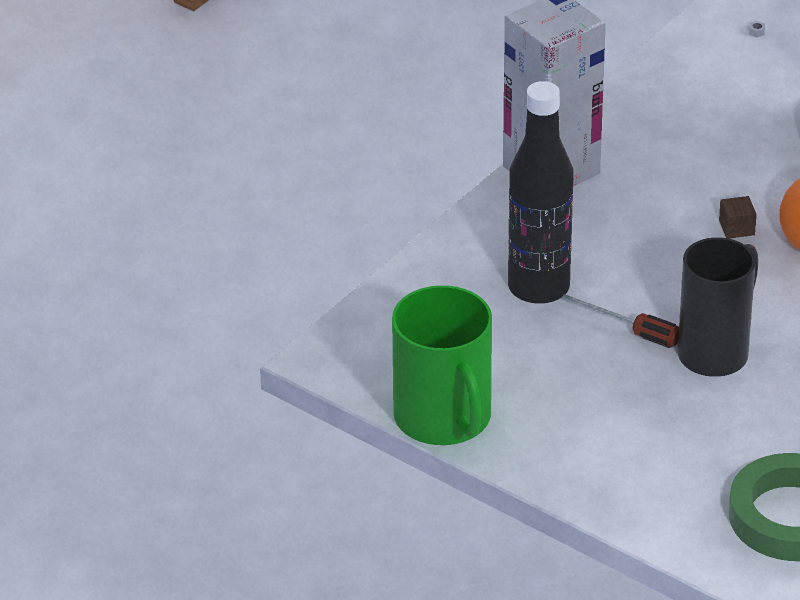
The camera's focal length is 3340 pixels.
what is distance of the mug located at (x=716, y=305) to the camera
(Unit: meters) A rough figure will do. 3.1
Which would the camera see as farther away: the screwdriver located at (x=642, y=325) or the point at (x=504, y=4)? point at (x=504, y=4)
Along the viewing direction, how far away is the box located at (x=564, y=62) in meters? A rough figure will do. 3.2
Give an estimate of the distance between the box located at (x=564, y=62) and the screwdriver located at (x=642, y=325). (Unit: meters) A rough figure will do. 0.3
From the camera, how far is the point at (x=743, y=450) in meters? A rough figure will do. 3.0
The point at (x=1, y=295) or the point at (x=513, y=27): which one is nearer the camera? point at (x=513, y=27)
How far away does the point at (x=765, y=534) sit from the point where this was shot in meters? A rough figure will do. 2.9
What's the distance from my viewpoint to the point at (x=738, y=294) in meters? A rough figure will do. 3.1
